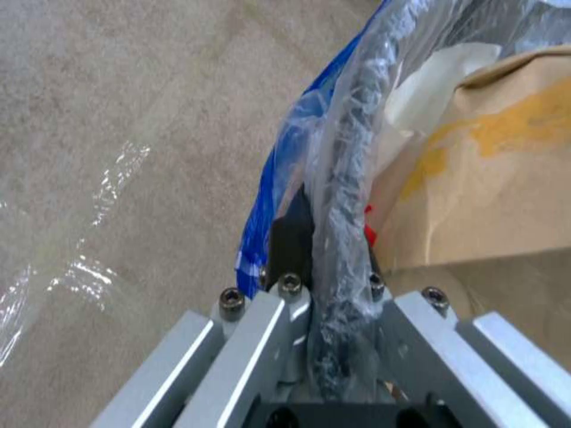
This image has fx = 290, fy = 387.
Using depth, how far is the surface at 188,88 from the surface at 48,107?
About 0.236 metres apart.

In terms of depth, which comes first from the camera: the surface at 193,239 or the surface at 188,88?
The surface at 193,239 is closer.

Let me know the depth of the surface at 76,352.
The camera is 0.375 metres from the surface at 76,352.

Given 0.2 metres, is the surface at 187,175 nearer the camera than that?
No

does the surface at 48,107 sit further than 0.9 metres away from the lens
No

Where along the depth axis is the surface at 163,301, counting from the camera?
Close to 0.439 metres.

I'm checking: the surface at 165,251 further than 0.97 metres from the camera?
No

